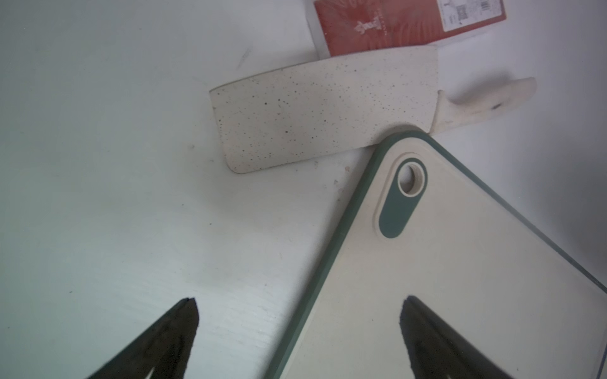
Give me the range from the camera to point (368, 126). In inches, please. 6.9 in
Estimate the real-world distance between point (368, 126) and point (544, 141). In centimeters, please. 23.1 cm
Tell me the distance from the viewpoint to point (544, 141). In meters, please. 0.241 m
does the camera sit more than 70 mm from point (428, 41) Yes
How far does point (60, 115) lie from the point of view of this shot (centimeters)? 13.1 cm
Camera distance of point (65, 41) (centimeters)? 13.1 cm
